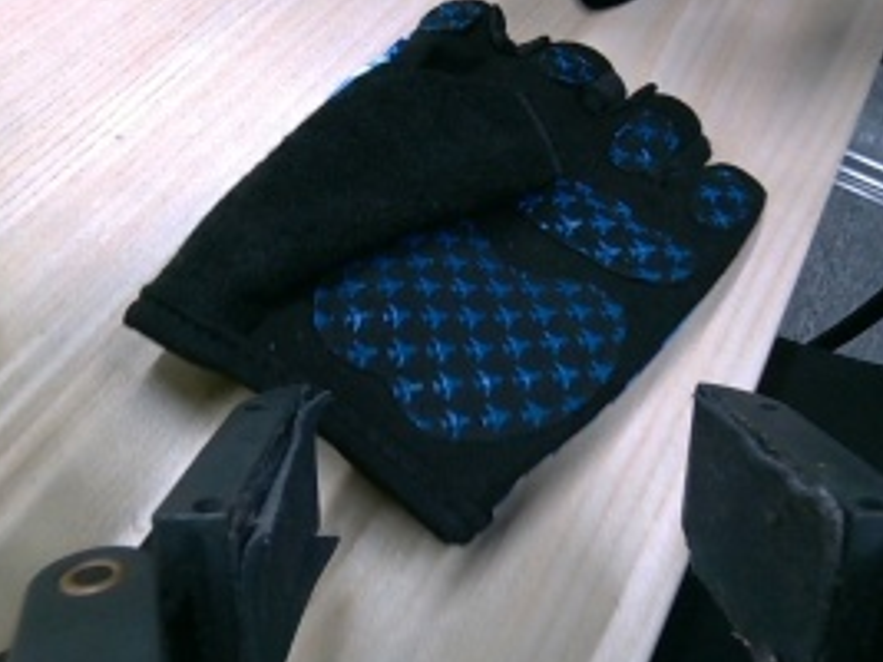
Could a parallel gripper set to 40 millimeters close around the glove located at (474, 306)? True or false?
false
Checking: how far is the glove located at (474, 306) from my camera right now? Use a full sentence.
Relative to the camera, the glove located at (474, 306) sits at a depth of 12.8 centimeters.
